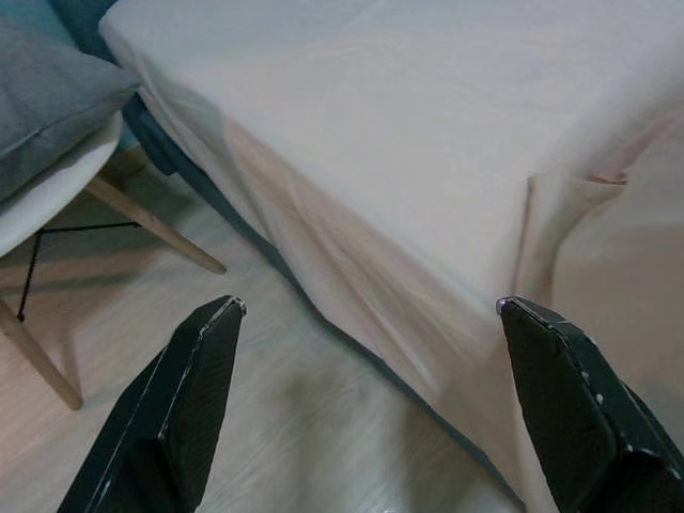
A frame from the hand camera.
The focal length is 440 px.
- Say which is more distant from the camera: the light wooden floor at [266, 429] or the point at [592, 211]. Format: JSON
- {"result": "light wooden floor at [266, 429]"}
- More than 100 mm between the camera and the point at [578, 456]? Format: JSON
- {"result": false}
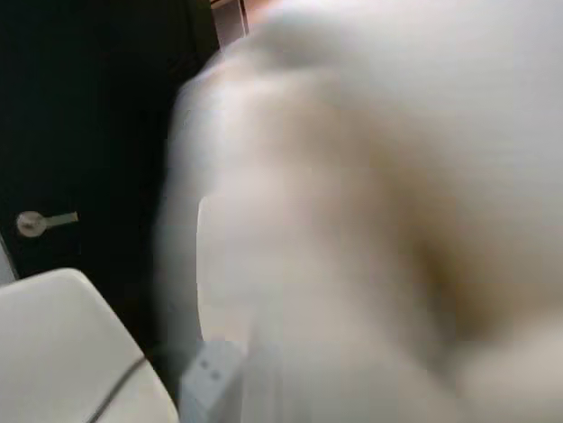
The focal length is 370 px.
- Say which is more distant from the camera: the point at [423, 130] or the point at [557, 113]. Format: JSON
- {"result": "point at [557, 113]"}
- More than 40 mm between the camera and the point at [259, 312]? Format: JSON
- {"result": true}
